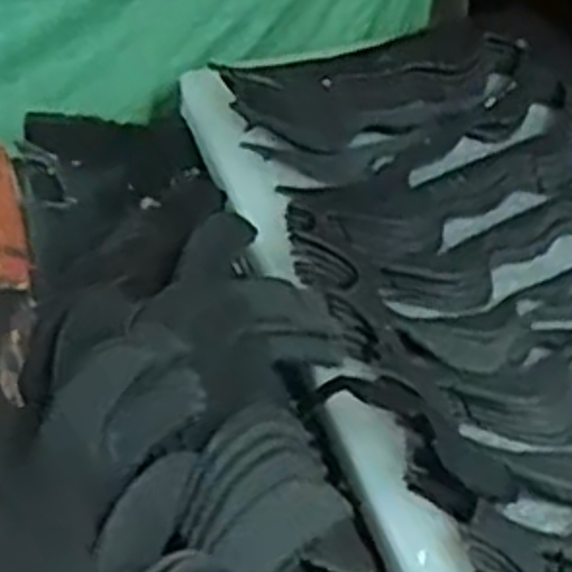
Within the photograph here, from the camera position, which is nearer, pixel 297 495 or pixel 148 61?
pixel 297 495

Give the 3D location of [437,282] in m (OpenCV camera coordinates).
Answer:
(0.088, -0.002, 0.649)

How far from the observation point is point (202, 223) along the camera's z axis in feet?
2.09

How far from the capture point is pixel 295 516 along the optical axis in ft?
1.66

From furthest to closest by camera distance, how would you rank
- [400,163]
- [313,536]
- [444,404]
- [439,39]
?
[439,39], [400,163], [444,404], [313,536]

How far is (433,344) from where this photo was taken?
61.1cm

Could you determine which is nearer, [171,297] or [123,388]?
[123,388]

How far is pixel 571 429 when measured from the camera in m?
0.58

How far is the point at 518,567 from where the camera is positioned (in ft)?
1.65

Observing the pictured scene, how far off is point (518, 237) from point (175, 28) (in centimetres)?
33.7

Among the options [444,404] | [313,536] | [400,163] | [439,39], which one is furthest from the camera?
[439,39]

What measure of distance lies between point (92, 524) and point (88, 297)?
0.15 meters

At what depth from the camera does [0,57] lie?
86.1cm

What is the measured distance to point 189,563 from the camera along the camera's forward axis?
46.4 centimetres

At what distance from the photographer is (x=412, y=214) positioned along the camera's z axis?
27.38 inches

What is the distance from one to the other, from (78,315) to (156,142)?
228 millimetres

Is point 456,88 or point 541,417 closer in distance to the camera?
point 541,417

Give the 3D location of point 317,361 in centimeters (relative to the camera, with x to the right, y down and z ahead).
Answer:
(1.7, 4.2, 62.0)

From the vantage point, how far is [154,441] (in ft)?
1.74

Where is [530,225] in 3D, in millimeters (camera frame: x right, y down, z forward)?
(150, -37, 682)

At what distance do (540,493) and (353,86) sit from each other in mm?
349

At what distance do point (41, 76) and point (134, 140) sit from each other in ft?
0.47

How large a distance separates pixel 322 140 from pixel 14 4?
0.867 feet
